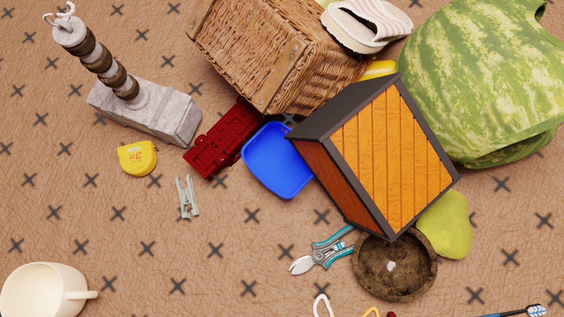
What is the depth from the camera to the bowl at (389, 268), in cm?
61.7
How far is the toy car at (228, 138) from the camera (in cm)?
69.3
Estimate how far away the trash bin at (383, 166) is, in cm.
58.6
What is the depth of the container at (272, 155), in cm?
66.9
